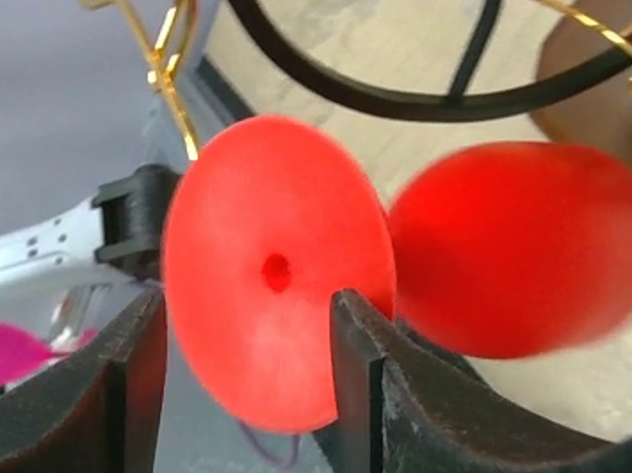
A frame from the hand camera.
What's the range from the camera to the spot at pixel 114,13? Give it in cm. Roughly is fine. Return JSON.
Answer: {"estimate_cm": 74}
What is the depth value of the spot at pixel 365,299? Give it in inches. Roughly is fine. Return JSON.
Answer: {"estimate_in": 5}
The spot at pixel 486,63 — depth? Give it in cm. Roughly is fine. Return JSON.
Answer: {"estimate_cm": 46}
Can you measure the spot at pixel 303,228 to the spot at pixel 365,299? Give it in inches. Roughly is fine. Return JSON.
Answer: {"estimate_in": 1}
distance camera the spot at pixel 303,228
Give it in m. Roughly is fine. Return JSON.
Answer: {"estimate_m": 0.16}
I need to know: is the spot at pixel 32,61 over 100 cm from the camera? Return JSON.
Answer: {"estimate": false}
